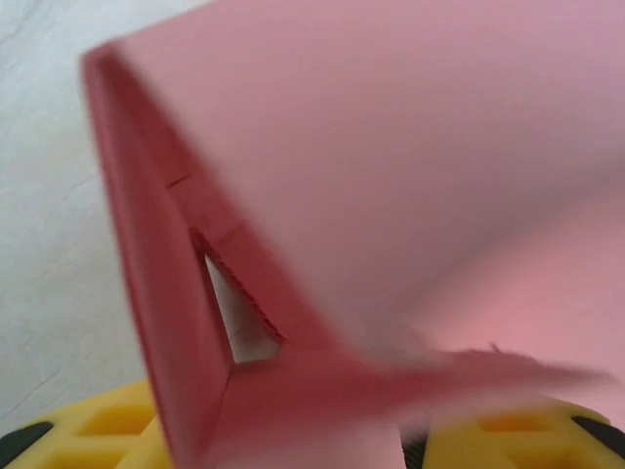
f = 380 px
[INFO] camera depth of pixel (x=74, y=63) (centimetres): 16.1
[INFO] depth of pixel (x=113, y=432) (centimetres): 6.9
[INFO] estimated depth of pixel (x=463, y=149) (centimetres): 15.9
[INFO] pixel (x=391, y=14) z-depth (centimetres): 17.8
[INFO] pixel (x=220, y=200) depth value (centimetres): 14.7
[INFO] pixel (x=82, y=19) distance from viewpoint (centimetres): 16.8
